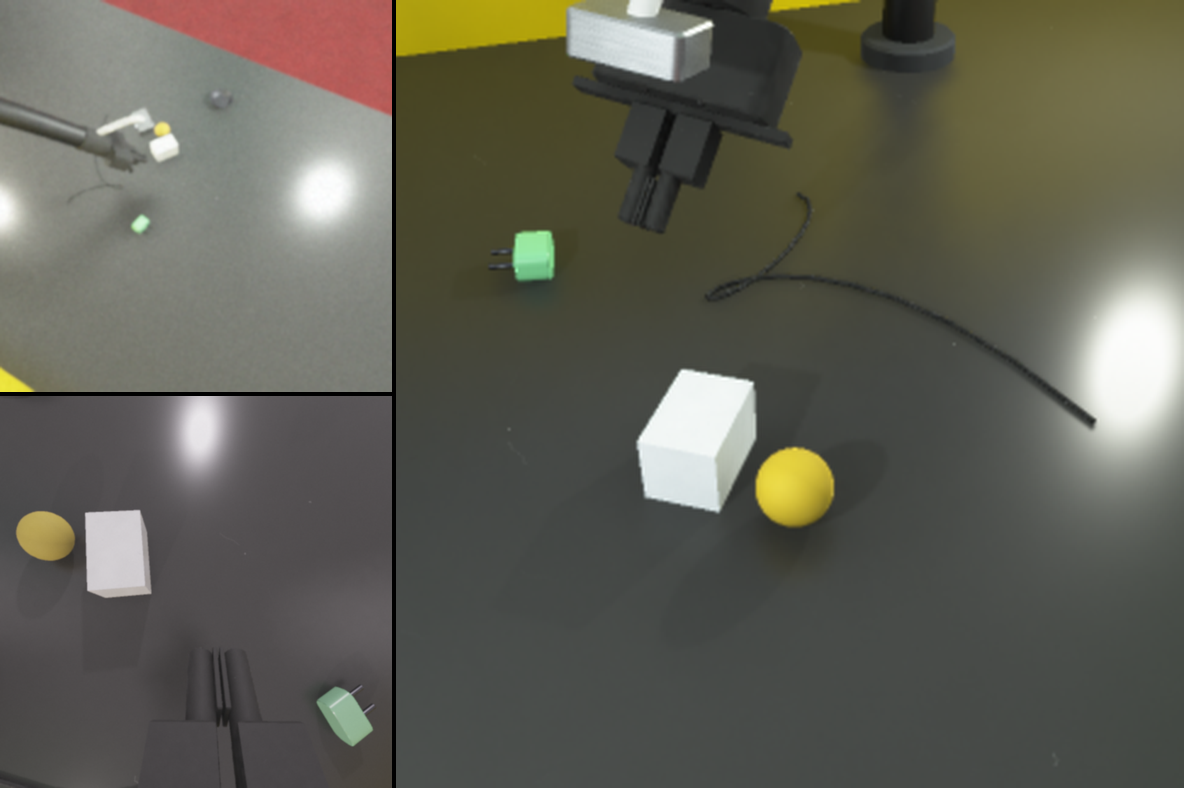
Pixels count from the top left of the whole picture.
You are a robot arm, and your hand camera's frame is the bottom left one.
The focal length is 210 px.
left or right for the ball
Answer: Left
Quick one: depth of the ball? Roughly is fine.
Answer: 16 cm
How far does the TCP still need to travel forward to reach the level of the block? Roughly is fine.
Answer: 8 cm
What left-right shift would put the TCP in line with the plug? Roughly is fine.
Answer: 12 cm right
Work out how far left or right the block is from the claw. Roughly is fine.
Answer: 7 cm left
